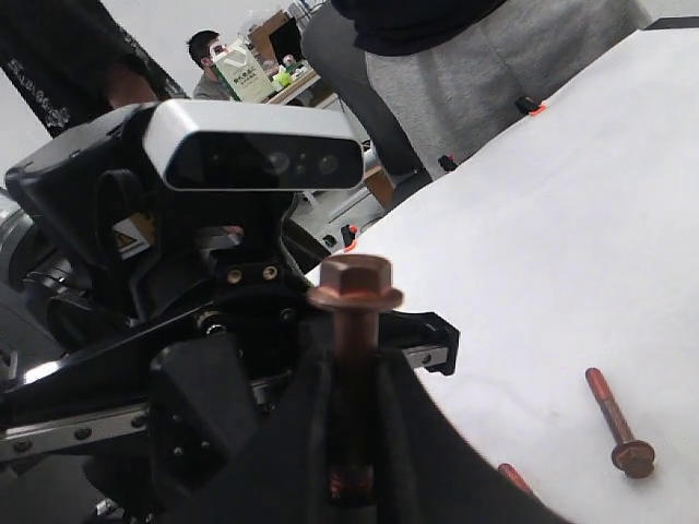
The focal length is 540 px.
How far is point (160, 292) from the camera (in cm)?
18.2
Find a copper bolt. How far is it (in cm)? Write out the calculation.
Location: (355, 289)
Opposite edges: (328, 437), (363, 254)
Apparent span = √((363 − 328)² + (437 − 254)²) = 186 px
Real span ≈ 3.2 cm
Depth = focal length × real span / apparent span = 540 × 3.2 / 186 = 9.3 cm
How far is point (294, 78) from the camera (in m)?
2.79
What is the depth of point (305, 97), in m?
2.88
